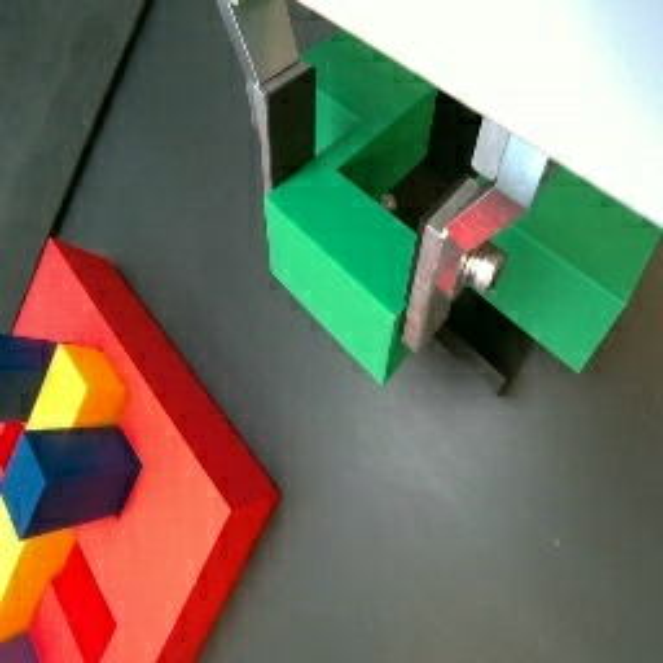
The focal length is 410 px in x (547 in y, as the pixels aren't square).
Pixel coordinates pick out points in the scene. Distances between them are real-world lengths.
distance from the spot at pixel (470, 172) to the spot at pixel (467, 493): 12.9 cm.
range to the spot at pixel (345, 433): 24.9 cm.
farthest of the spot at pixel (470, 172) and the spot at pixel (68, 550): The spot at pixel (68, 550).
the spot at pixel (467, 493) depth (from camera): 21.6 cm.
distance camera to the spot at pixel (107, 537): 25.5 cm.
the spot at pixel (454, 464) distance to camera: 22.1 cm.
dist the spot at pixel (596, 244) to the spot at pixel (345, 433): 15.0 cm.
